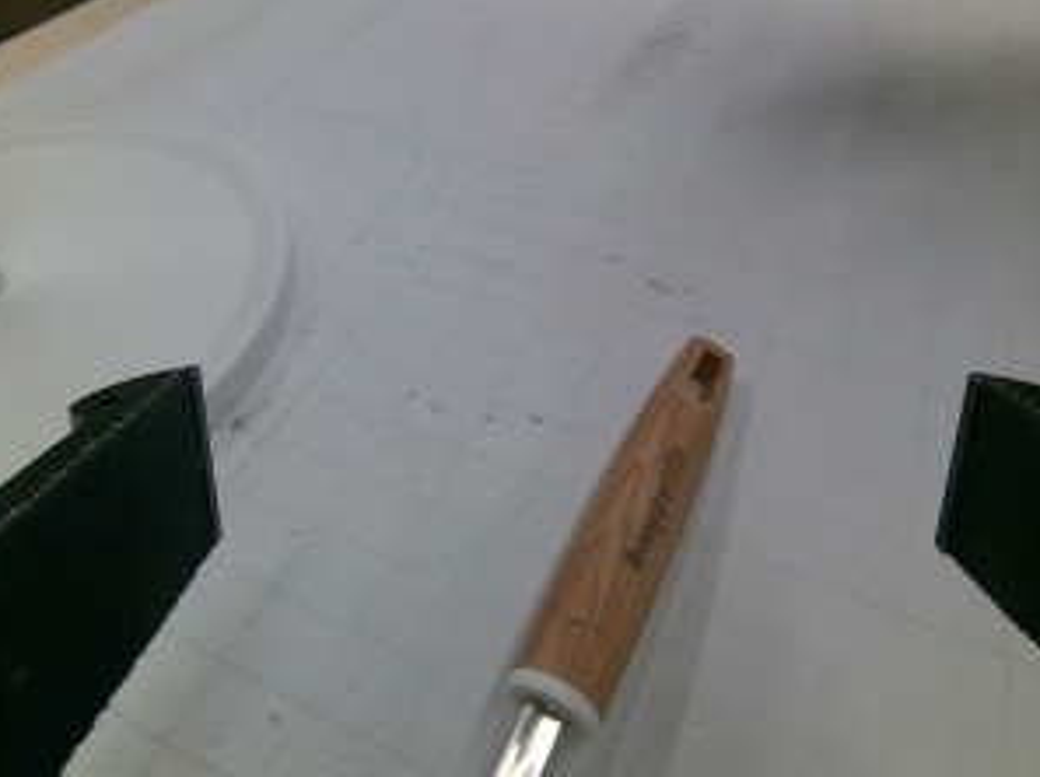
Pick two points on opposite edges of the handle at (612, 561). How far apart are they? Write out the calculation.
Actual span ~ 2.4 cm
Edges: (571, 544), (664, 584)
Span in the image = sqrt((664 - 571)**2 + (584 - 544)**2) = 101 px
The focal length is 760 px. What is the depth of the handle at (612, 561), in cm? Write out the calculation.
Depth = focal length * actual span / span in the image = 760 * 2.4 / 101 = 18.1 cm
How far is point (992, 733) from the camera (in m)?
0.17
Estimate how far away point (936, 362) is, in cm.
24.3
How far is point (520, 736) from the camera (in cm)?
16.4
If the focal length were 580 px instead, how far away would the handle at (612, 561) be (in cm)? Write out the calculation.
Depth = focal length * actual span / span in the image = 580 * 2.4 / 101 = 13.8 cm
